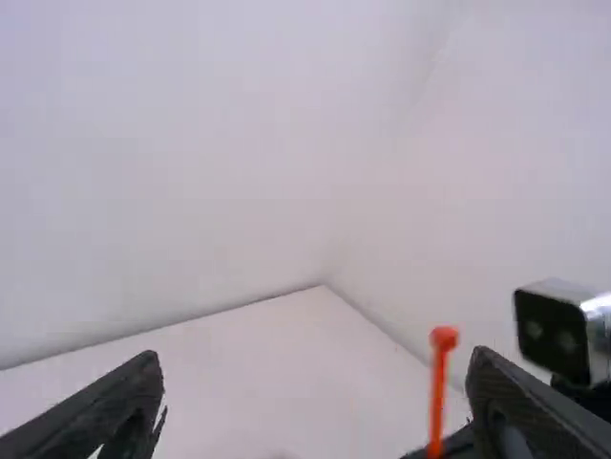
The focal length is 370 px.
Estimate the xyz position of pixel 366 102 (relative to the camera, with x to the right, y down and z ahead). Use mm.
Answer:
(107, -267, 763)

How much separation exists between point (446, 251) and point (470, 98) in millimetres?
358

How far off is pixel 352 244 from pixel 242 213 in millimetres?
448

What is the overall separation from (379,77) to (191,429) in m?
0.696

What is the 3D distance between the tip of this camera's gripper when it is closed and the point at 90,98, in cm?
40.1

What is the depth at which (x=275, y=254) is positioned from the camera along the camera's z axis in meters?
0.799

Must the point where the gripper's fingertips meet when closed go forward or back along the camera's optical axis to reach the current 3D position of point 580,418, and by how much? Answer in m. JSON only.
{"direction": "back", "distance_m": 0.035}

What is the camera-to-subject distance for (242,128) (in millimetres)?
553

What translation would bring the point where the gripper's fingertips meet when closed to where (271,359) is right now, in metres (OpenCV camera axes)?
(-0.076, 0.191, 0.573)

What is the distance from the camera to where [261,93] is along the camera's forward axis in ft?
1.785

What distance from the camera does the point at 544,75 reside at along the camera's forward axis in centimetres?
77.1

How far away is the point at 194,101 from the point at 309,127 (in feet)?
0.811

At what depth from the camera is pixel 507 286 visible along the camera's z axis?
81.8cm

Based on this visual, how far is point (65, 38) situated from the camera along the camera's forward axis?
0.337m

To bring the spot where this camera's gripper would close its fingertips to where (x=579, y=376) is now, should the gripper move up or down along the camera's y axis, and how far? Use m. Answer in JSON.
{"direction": "down", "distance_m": 0.033}

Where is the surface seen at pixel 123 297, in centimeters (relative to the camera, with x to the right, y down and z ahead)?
(-27.8, 9.4, 54.1)

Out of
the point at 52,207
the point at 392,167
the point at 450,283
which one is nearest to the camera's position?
the point at 52,207

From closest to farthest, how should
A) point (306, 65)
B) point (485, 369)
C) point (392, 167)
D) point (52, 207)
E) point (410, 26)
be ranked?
point (485, 369), point (52, 207), point (306, 65), point (410, 26), point (392, 167)

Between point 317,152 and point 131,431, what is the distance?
2.215ft

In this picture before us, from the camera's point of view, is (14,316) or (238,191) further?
(238,191)

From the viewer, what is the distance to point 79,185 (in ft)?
1.351

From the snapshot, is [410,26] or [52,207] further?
[410,26]

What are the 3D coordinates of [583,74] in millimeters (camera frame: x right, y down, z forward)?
(538, -316, 735)

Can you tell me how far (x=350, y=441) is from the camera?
0.578 m

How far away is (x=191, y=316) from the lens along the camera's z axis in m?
0.679

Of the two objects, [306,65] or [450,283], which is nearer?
[306,65]

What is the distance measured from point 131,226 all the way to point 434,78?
0.763m
